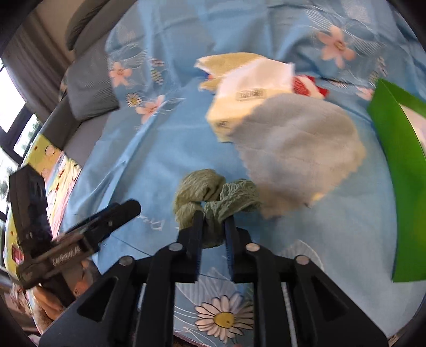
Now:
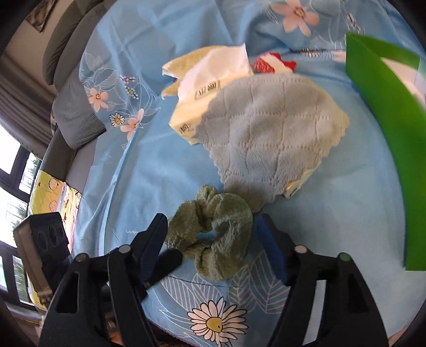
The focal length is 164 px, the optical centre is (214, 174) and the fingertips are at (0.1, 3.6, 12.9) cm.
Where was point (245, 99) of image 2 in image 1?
[289, 114]
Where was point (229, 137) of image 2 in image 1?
[265, 144]
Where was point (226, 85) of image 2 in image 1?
[274, 96]
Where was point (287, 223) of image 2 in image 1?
[303, 229]
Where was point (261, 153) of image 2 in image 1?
[292, 165]
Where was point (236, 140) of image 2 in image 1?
[272, 148]
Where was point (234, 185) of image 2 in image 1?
[262, 188]
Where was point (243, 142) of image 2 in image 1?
[278, 151]
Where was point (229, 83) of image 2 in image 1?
[276, 96]
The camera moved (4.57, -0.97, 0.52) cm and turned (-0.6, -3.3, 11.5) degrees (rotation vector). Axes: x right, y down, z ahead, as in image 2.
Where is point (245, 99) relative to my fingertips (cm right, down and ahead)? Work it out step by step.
Match in image 1: (289, 114)
Lens distortion: too large to triangulate
Depth by eye ~ 14.8 cm
Right of the camera ~ 3.1 cm
Down from the camera ~ -7.5 cm
Offset = (right, down, depth) - fingertips = (3.1, -7.5, 14.8) - (0.1, 3.6, 12.9) = (3.0, -11.1, 1.9) cm
Is that point where the fingertips would close? no
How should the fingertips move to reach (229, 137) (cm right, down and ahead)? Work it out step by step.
Match in image 1: (265, 144)
Lens distortion: small
Without the rotation = (265, 144) rotated by (0.6, 3.3, -11.5) degrees = (268, 131)
Parallax in x = 268 - 229 = 39 px
Pixels from centre = 268 - 214 = 54 px
Depth = (focal length * move right - pixels from centre * move ahead) / parallax = (164 * 4.57 - 54 * 0.52) / 39 = (749.48 - 28.08) / 39 = 721.4 / 39 = 18.5 cm
Right of the camera ~ 1.8 cm
Down from the camera ~ -4.3 cm
Offset = (right, down, depth) - fingertips = (1.8, -4.3, 18.5) - (0.1, 3.6, 12.9) = (1.7, -7.9, 5.6) cm
Is that point where the fingertips would close? no
